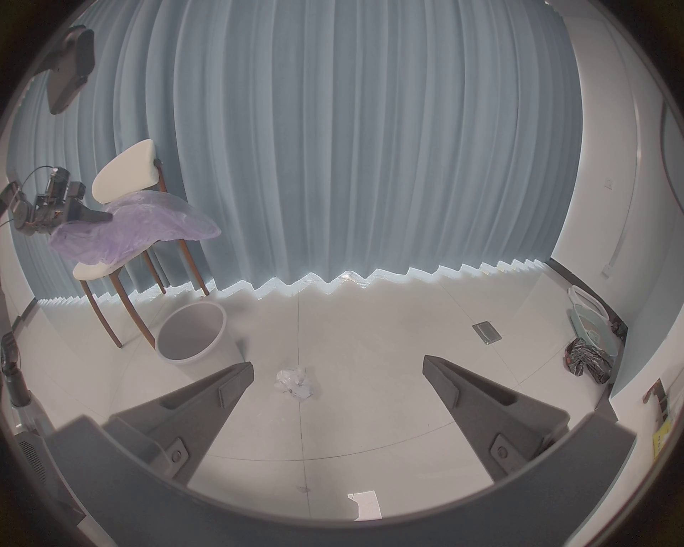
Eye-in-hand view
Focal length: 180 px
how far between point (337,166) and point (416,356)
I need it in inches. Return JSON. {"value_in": 29.8}
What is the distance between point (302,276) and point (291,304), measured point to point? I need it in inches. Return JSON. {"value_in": 6.8}
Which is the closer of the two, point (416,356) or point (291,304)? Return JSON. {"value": "point (416,356)"}
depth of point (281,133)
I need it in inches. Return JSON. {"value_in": 21.4}
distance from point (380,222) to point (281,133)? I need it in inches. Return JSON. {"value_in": 21.1}
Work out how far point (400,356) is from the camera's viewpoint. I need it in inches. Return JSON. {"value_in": 24.3}
